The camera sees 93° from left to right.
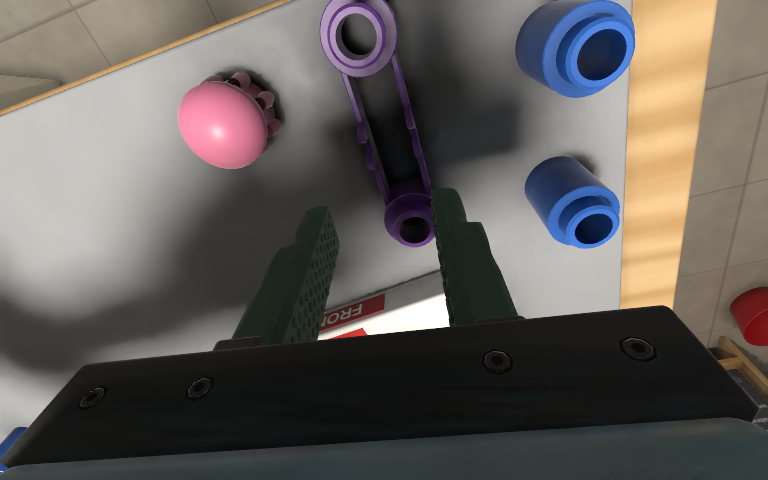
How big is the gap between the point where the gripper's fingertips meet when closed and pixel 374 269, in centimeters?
10.5

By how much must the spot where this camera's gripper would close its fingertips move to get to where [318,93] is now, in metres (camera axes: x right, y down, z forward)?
(-0.034, -0.068, 0.039)

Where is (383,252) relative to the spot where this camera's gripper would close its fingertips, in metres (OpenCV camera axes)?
(0.000, 0.017, 0.093)

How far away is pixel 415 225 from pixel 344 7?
12.2cm

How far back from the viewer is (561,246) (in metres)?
0.239

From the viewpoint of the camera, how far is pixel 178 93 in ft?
0.635

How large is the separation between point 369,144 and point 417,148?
2.7 centimetres

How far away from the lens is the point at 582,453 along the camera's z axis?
0.044 m

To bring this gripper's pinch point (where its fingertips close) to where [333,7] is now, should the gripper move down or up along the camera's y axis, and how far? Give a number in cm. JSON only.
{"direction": "up", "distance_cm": 8.8}

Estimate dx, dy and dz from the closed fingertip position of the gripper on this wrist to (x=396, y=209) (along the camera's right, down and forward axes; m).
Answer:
(0.007, -0.008, 0.052)

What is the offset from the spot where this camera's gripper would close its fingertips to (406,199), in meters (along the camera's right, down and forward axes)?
(0.013, -0.013, 0.049)

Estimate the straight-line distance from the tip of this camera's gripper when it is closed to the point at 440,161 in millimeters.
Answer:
75

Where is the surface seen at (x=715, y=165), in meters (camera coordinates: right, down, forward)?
(0.981, -0.220, 1.086)

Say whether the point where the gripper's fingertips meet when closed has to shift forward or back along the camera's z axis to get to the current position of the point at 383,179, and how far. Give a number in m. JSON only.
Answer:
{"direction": "forward", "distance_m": 0.051}

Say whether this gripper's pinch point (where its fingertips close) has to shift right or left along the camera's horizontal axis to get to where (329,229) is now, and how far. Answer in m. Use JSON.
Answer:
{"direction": "left", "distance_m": 0.021}

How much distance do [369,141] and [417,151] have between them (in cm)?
2.7

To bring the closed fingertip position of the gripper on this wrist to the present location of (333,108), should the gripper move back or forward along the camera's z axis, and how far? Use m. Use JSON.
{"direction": "forward", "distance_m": 0.043}

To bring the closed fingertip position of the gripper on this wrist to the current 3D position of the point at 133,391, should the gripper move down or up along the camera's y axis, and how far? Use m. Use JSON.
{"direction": "down", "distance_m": 0.036}

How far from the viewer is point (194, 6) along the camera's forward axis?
905 millimetres

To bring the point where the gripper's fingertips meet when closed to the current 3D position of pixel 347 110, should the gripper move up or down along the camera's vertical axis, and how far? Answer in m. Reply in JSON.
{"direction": "up", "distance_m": 0.060}
